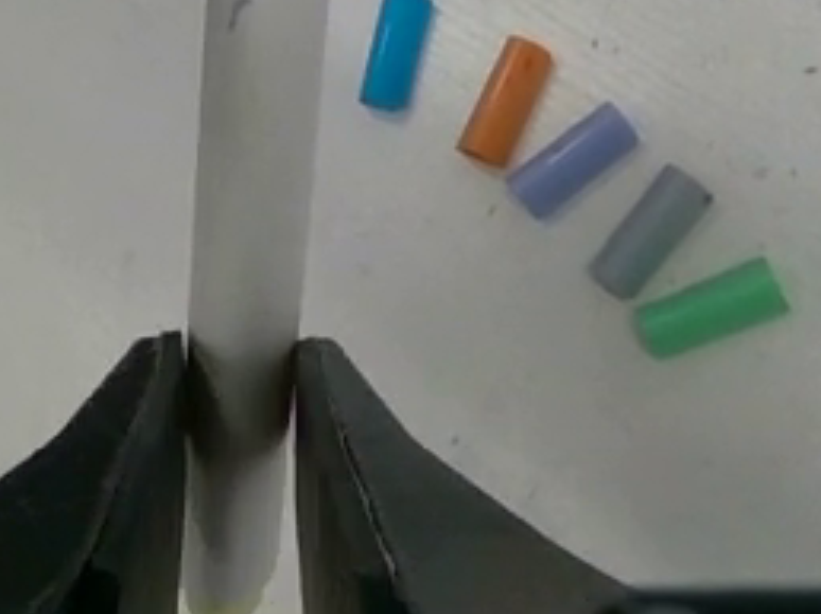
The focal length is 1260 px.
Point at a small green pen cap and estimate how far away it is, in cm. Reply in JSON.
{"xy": [739, 300], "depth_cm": 26.7}
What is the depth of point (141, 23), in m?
0.357
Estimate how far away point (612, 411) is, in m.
0.279
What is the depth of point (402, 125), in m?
0.316
